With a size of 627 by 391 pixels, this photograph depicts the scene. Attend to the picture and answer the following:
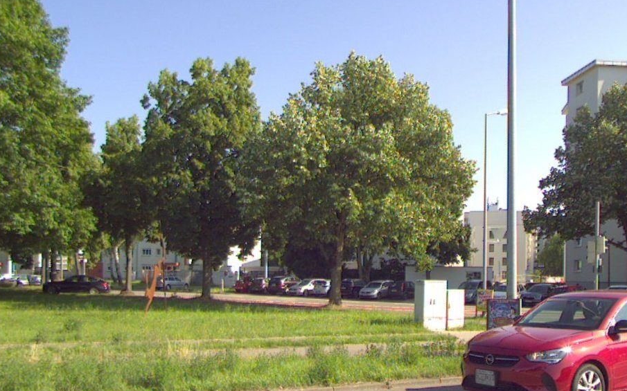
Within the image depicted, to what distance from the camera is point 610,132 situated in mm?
54098

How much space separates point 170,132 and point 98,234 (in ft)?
55.5

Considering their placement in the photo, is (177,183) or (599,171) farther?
(599,171)

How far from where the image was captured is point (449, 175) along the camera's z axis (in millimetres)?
33676

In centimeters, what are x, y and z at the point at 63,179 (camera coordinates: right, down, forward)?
(-1654, -98, 4532)

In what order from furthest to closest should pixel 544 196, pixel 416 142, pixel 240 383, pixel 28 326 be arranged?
pixel 544 196 → pixel 416 142 → pixel 28 326 → pixel 240 383

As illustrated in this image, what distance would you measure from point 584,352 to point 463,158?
2613 cm

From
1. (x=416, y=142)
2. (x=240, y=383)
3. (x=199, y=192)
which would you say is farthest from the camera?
(x=199, y=192)

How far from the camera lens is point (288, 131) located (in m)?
28.2

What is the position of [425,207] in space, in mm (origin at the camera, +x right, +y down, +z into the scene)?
(4959, 544, 30498)

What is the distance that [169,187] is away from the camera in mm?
38052

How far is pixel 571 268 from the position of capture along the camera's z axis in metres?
74.4

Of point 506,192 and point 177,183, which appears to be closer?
point 506,192

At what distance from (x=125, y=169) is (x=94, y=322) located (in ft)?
74.1

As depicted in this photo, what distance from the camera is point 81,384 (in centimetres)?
848

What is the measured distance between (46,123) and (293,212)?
15.4 meters

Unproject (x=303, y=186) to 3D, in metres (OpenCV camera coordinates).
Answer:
(-0.45, -0.36, 30.59)

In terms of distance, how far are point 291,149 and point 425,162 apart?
6.61m

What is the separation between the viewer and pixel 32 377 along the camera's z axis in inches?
337

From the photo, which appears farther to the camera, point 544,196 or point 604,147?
point 604,147

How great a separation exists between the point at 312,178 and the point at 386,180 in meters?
4.58

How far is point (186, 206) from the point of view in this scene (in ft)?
122

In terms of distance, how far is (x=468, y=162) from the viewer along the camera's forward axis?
33.8 meters
